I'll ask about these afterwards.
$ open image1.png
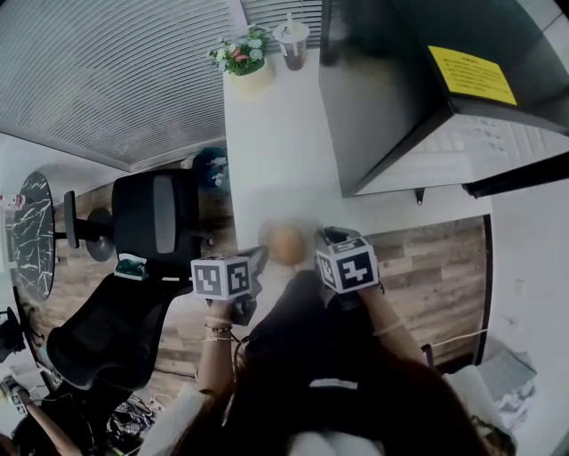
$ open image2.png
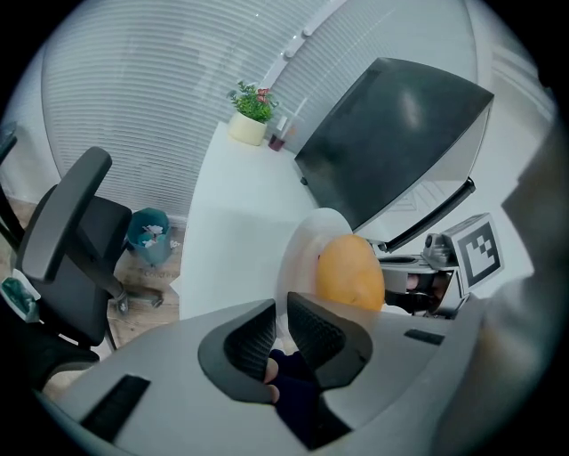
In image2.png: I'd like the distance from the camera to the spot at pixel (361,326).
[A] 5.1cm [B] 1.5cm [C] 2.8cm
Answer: A
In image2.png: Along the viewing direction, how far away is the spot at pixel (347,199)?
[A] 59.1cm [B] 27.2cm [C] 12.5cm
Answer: B
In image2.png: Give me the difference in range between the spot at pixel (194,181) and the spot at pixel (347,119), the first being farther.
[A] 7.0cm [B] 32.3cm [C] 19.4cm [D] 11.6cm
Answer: B
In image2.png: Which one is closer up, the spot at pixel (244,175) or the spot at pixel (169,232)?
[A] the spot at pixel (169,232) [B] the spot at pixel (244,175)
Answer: B
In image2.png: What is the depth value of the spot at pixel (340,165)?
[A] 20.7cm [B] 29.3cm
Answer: B
